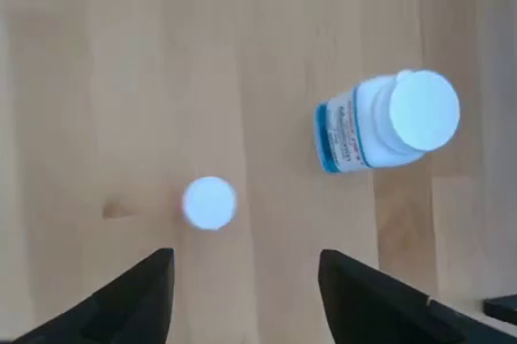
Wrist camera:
(1) What is the length of the small white-capped bottle at its widest or tallest, whichever is longer? Answer in meters.
Solution: 0.085 metres
(2) Length of the straight line joining the small white-capped bottle located at x=375, y=124 and the blue label located at x=343, y=132? Answer in meters.
Solution: 0.030 metres
(3) Quick check: width of the small white-capped bottle? Answer in meters.
Solution: 0.047 metres
(4) Which is the more faraway one, the blue label or the small white-capped bottle?
Solution: the blue label
